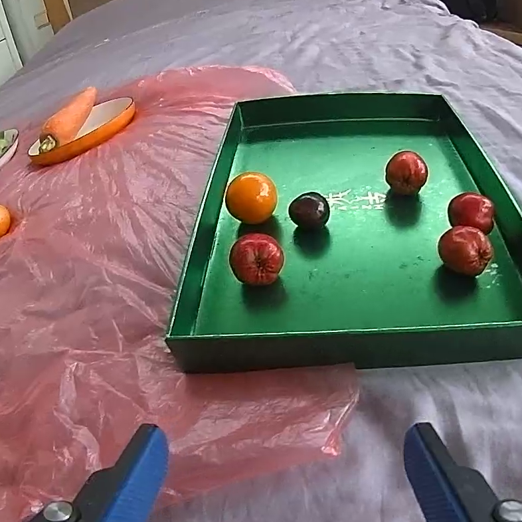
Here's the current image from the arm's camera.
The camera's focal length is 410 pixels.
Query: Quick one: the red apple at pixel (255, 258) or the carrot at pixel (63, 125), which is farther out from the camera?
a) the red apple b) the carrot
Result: b)
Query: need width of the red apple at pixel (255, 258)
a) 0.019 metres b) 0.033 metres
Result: b)
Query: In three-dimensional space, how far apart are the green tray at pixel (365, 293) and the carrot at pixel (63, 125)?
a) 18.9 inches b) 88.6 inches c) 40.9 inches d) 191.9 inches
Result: a)
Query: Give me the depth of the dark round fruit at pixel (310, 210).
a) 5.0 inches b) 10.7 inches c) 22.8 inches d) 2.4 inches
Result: b)
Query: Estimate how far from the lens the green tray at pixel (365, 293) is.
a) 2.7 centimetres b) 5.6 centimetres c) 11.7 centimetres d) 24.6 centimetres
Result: d)
